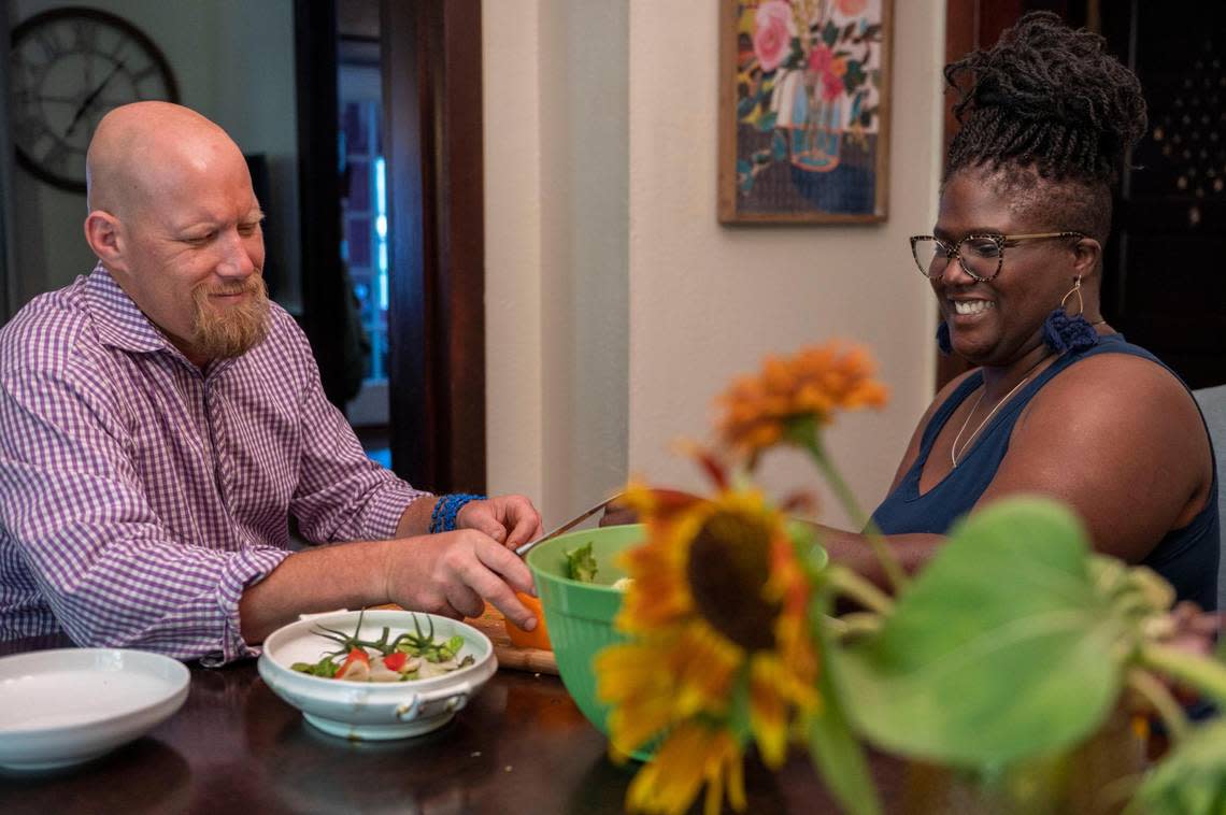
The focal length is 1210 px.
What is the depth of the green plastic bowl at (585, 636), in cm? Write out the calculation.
Opposite edges: (639, 524), (601, 733)
Real size ≈ 17.0 cm
Size in pixels = sqrt((639 - 601)^2 + (733 - 524)^2) = 212 px
Distance = focal length * real size / size in pixels = 1210 * 17.0 / 212 = 97.0 cm
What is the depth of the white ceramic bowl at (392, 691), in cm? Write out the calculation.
Opposite edges: (257, 669), (497, 669)
Real size ≈ 21.0 cm
Size in pixels = 497 - 257 = 240 px
Distance = focal length * real size / size in pixels = 1210 * 21.0 / 240 = 105.9 cm
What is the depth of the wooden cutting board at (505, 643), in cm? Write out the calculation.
Opposite edges: (472, 618), (548, 675)
Real size ≈ 10.0 cm
Size in pixels = sqrt((548 - 472)^2 + (675 - 618)^2) = 95 px
Distance = focal length * real size / size in pixels = 1210 * 10.0 / 95 = 127.4 cm
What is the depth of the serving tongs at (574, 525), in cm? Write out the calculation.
Opposite edges: (517, 554), (620, 495)
Real size ≈ 13.4 cm
Size in pixels = sqrt((620 - 517)^2 + (554 - 495)^2) = 119 px
Distance = focal length * real size / size in pixels = 1210 * 13.4 / 119 = 136.3 cm
